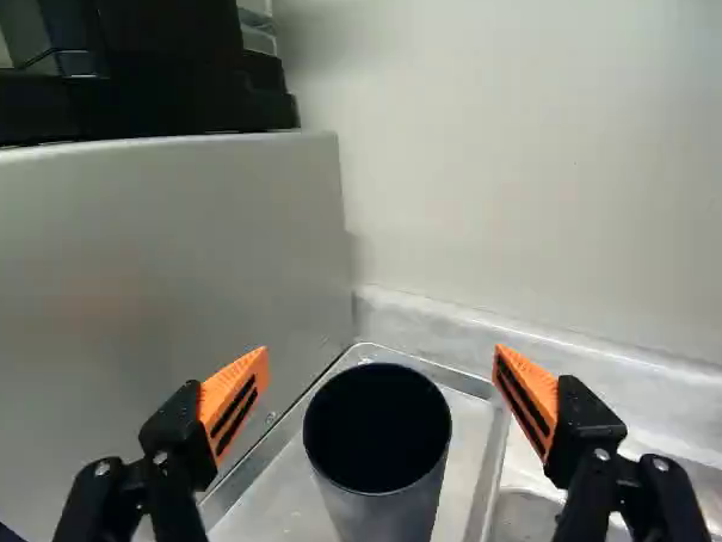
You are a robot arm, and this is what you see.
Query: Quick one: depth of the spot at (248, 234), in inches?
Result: 10.0 in.
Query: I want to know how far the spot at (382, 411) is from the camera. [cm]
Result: About 21.2 cm from the camera.
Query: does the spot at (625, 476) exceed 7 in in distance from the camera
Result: Nope.
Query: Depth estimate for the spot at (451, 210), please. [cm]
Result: Approximately 36.0 cm.
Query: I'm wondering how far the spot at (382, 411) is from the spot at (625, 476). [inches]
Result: Roughly 5.9 in in a straight line.
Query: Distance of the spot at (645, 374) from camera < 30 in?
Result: Yep.
